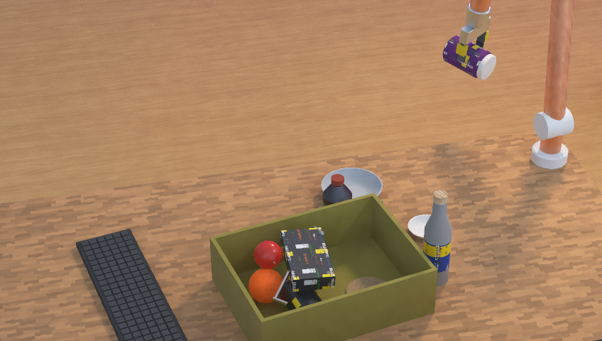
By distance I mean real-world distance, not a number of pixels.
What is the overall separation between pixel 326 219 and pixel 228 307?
30.4cm

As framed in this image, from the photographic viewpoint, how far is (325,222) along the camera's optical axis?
2.82m

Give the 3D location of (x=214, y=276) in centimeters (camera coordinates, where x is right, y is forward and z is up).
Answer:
(-19.1, 276.0, -23.5)

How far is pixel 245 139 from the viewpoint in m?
4.63

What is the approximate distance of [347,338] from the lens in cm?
262.4

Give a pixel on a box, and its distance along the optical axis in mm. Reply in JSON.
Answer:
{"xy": [307, 259], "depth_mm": 2668}

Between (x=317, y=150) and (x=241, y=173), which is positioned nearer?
(x=241, y=173)

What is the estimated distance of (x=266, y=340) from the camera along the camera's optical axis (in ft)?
8.29

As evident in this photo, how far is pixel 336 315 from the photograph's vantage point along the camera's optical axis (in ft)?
8.44

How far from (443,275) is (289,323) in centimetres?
41.0

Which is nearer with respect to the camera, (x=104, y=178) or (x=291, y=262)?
(x=291, y=262)

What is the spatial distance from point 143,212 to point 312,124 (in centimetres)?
179.0

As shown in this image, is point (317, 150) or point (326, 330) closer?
point (326, 330)

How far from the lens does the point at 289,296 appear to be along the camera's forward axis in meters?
2.64

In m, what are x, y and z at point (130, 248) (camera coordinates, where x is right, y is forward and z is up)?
(-0.389, 2.854, -0.178)

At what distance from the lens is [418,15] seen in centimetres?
541.1

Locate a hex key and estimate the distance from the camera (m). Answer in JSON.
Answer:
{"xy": [280, 289], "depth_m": 2.610}

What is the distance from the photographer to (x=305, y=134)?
4.66 m

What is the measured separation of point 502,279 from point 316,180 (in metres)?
0.56
